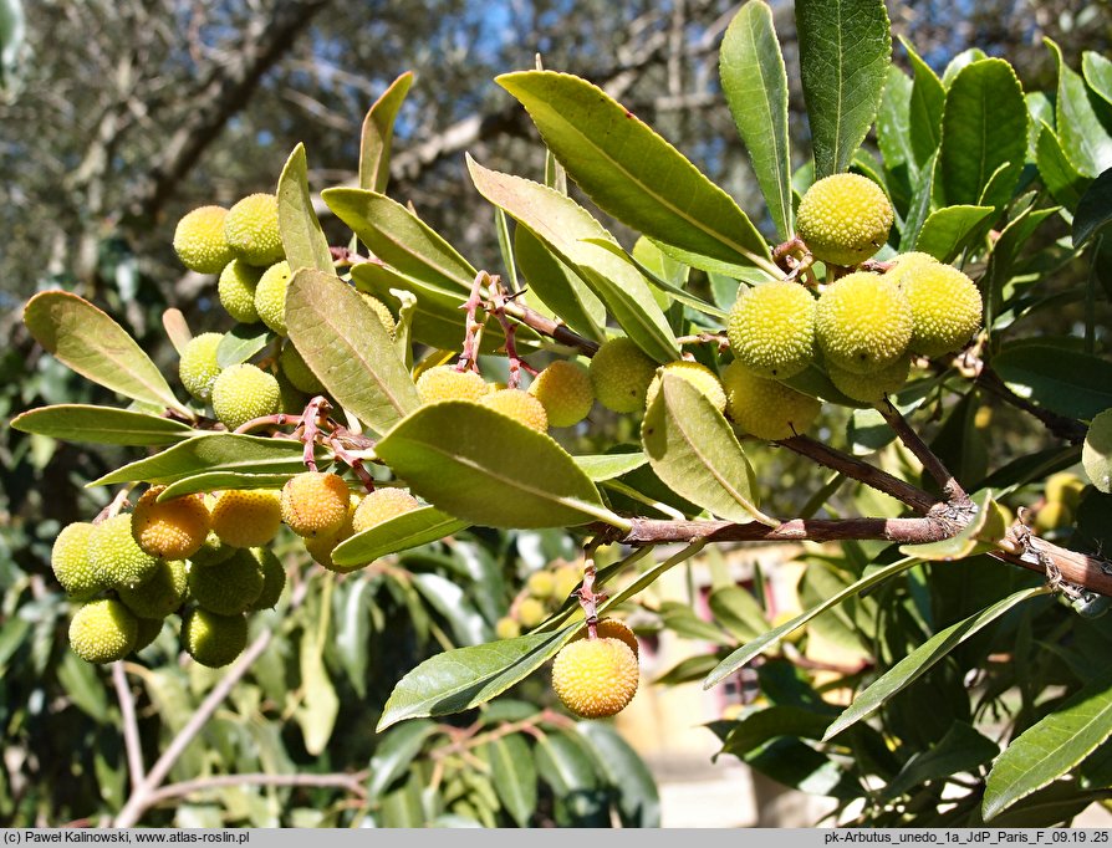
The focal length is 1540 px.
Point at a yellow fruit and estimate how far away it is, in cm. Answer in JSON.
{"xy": [863, 322], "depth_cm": 27.5}
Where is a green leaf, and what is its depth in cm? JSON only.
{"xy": [634, 168], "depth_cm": 29.6}
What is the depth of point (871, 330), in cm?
27.5
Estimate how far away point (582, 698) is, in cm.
29.7
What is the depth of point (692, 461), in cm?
28.9
